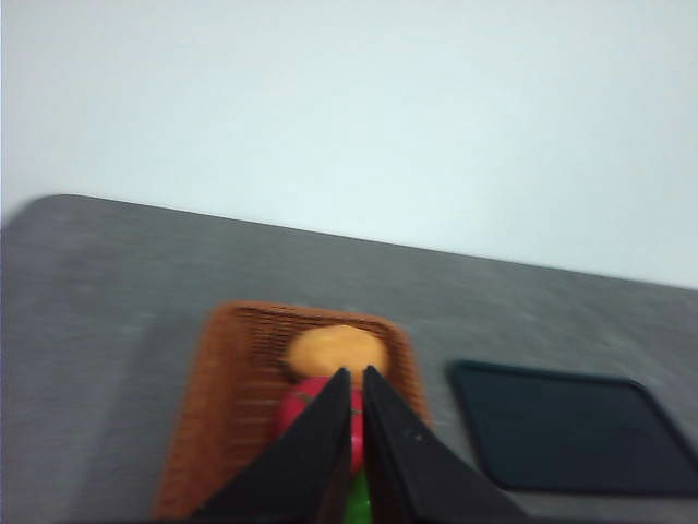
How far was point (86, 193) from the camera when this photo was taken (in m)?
0.713

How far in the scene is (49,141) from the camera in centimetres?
66.2

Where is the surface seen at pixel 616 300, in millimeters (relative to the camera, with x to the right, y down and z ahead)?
(442, 65, 849)

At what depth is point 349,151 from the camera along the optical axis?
0.728 metres

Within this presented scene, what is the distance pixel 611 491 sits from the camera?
0.476 metres

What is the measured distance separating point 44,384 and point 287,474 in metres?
0.441

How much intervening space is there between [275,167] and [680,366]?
0.649 metres

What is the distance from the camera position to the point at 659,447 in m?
0.546

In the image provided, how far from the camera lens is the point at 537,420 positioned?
535 mm

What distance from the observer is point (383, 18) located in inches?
24.75

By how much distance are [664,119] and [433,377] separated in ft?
1.828

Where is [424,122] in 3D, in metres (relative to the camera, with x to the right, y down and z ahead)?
(0.098, -0.202, 0.716)

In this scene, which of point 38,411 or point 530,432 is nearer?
point 38,411

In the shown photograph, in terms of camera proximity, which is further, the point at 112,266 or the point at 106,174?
the point at 106,174

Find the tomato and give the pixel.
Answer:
(291, 411)

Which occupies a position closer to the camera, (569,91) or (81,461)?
(81,461)

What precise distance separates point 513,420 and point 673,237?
1.940ft

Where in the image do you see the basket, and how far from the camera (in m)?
[229, 404], 0.436 m

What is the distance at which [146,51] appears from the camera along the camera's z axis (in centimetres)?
61.7
